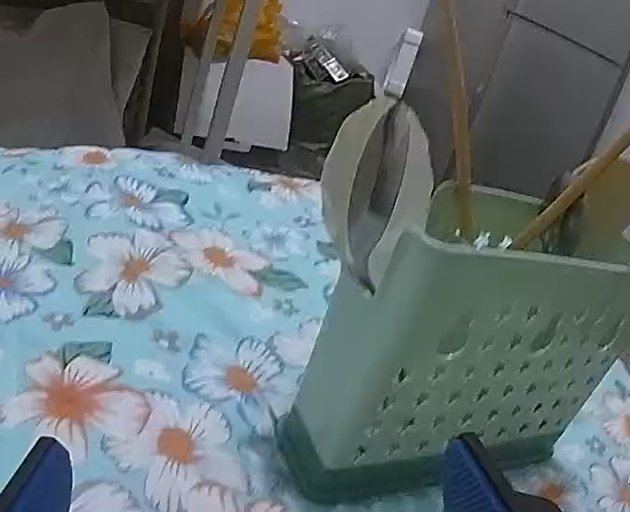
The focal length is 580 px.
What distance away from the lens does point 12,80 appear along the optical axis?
124.6 centimetres

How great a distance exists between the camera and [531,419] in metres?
0.305

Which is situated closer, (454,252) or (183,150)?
(454,252)

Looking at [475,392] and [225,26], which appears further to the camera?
[225,26]

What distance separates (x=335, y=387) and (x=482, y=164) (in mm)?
1937

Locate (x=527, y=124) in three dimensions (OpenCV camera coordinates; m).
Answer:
(0.784, -0.487, 2.003)

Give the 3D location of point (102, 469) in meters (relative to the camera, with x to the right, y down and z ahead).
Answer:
(-0.085, 0.086, 0.211)

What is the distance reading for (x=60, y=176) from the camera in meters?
0.408

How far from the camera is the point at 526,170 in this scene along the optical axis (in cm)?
212.0

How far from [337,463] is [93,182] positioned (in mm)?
276

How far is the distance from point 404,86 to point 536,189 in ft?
2.227

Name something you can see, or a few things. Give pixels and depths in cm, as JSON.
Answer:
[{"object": "floral cloth", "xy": [30, 300], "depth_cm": 29.0}, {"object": "pale green perforated utensil holder", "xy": [472, 335], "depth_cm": 23.2}, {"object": "grey fridge", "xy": [568, 5], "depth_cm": 177.0}]

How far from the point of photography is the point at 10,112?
1274mm

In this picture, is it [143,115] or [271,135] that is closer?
[143,115]

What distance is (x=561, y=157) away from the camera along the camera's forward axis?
213.5 centimetres

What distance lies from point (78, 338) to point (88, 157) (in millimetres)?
220

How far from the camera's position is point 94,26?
1.376 meters

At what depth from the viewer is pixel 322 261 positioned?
0.419 metres
